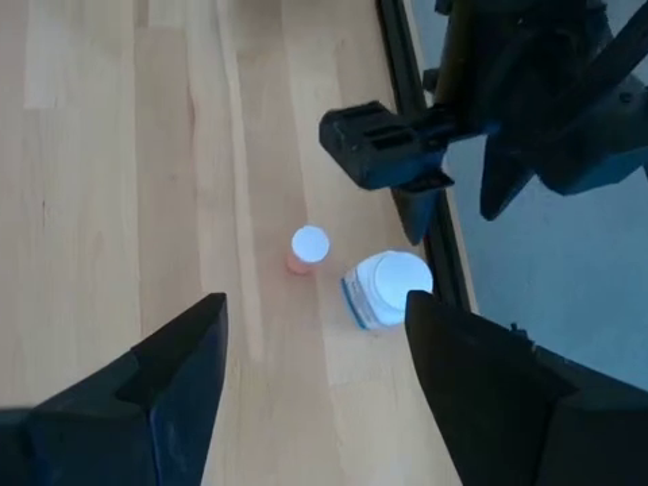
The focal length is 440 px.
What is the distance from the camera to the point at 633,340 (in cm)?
133.9

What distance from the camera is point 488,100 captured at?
22.2 centimetres

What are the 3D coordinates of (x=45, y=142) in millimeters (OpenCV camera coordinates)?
(-238, -86, 352)

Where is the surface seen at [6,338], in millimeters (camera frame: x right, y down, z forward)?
(-239, 72, 308)

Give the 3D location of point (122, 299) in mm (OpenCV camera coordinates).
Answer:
(-159, 44, 332)

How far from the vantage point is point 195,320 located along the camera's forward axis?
87 millimetres

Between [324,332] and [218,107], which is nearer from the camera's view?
[324,332]

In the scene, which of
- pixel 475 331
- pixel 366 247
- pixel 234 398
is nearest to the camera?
pixel 475 331

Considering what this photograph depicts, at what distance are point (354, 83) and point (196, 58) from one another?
15.1cm

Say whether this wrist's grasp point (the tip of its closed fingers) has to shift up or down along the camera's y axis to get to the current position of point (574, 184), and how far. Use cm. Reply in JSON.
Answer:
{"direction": "up", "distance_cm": 4.4}

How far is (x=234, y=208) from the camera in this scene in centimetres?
37.0

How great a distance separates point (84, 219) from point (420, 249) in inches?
11.20

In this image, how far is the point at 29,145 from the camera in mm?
349

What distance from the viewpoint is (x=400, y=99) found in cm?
42.1

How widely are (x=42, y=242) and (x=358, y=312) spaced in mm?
257

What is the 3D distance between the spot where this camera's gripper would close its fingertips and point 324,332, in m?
0.252

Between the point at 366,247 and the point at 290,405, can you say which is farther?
the point at 366,247

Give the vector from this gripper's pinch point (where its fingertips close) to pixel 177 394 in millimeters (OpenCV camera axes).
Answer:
(-23, 6, -42)

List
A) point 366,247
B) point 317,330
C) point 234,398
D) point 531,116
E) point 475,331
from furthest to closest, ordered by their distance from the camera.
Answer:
point 366,247, point 317,330, point 234,398, point 531,116, point 475,331

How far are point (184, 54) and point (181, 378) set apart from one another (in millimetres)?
400

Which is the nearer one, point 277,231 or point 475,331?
point 475,331

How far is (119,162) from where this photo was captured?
0.361 meters

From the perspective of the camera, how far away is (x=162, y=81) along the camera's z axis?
0.388 metres

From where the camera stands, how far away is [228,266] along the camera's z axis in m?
0.356

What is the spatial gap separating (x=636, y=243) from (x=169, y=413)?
5.516 ft

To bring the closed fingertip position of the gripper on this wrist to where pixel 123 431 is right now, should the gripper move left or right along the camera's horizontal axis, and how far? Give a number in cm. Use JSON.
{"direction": "left", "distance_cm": 2.4}

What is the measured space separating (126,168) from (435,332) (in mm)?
339
